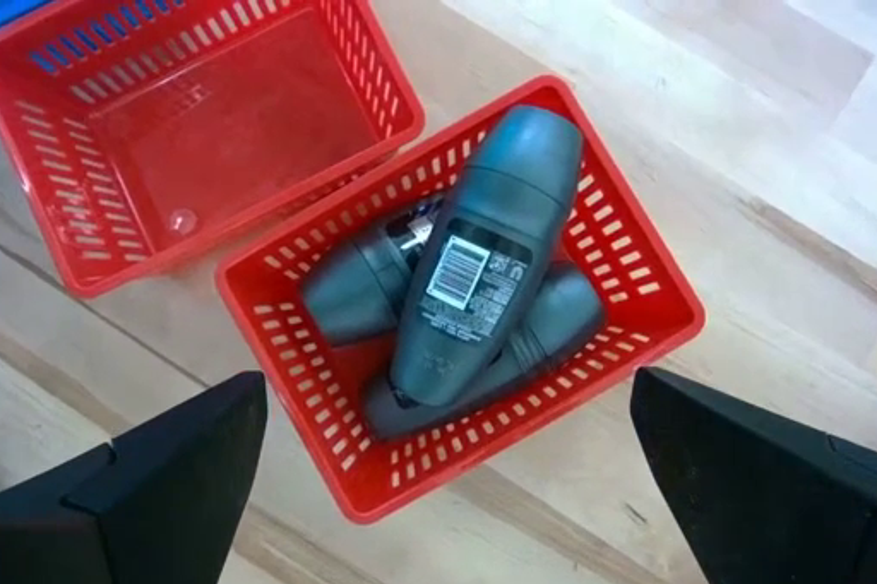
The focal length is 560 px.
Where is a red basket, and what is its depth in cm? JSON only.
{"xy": [381, 473], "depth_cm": 22.8}
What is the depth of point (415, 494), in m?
0.20
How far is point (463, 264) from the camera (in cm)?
19.5
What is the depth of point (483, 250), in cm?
19.3
